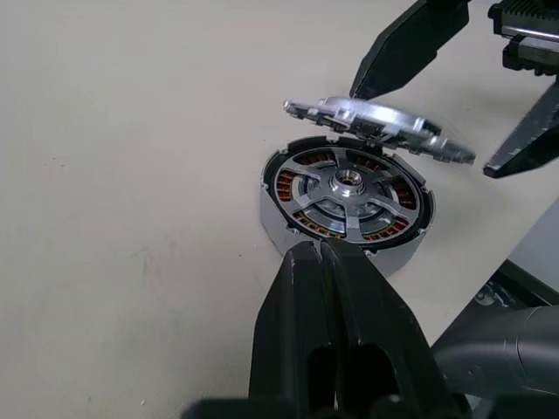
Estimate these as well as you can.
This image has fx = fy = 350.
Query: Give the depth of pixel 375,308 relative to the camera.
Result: 66 millimetres.
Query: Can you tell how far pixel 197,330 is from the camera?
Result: 142 millimetres.
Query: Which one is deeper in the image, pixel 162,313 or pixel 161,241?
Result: Pixel 161,241.
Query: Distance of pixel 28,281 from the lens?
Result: 146 millimetres.
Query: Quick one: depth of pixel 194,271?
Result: 160 millimetres.
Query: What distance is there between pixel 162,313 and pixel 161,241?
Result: 38 millimetres.
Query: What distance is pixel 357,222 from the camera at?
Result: 154 millimetres.
